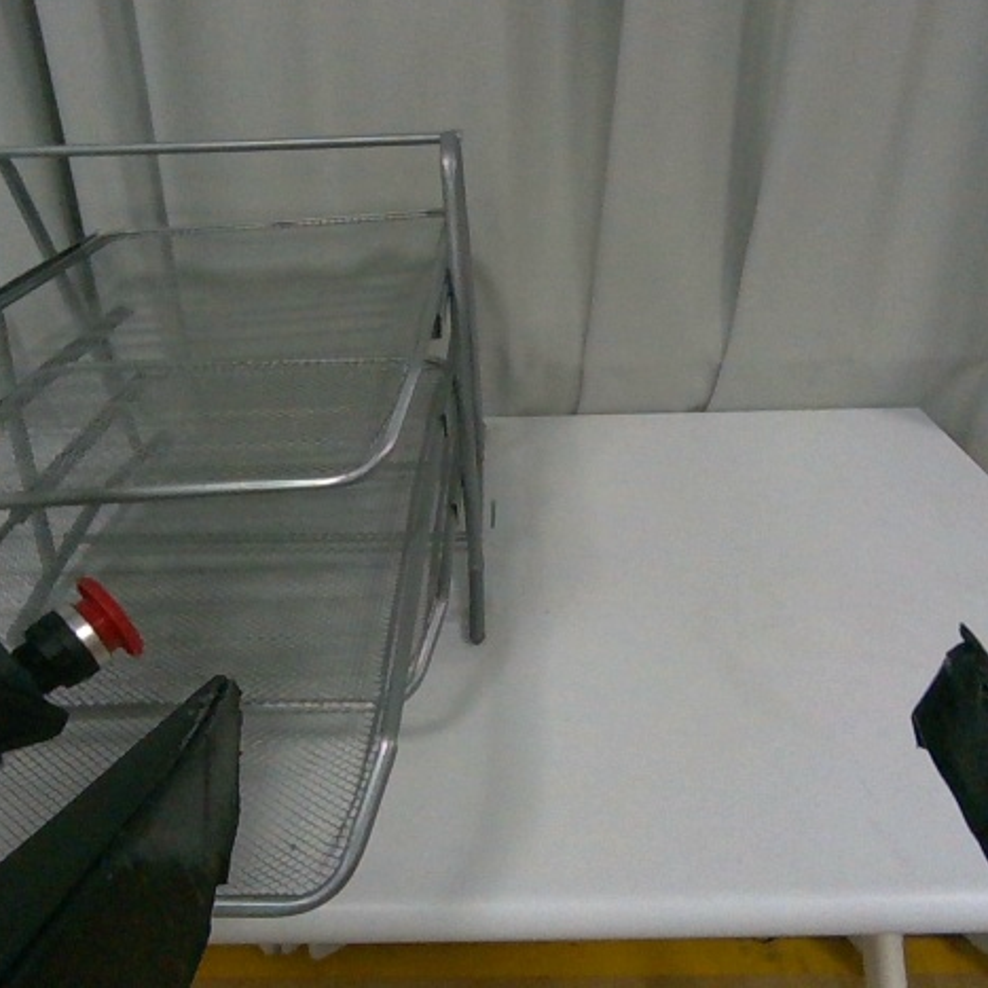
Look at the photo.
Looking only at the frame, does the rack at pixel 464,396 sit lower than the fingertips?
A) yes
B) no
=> B
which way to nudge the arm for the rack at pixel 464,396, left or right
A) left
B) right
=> A
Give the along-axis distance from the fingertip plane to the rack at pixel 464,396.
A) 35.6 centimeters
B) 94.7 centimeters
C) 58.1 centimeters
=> A
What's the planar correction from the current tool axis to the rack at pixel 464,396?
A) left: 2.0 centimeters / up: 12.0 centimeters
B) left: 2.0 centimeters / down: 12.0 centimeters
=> B
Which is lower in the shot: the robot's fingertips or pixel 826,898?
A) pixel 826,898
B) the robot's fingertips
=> A
